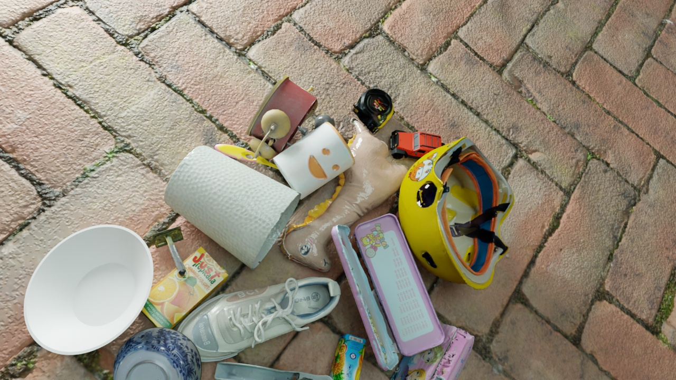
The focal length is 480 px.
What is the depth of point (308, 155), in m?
0.73
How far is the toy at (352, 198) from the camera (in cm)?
81.4
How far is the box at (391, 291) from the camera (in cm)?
72.0
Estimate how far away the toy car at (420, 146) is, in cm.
89.7
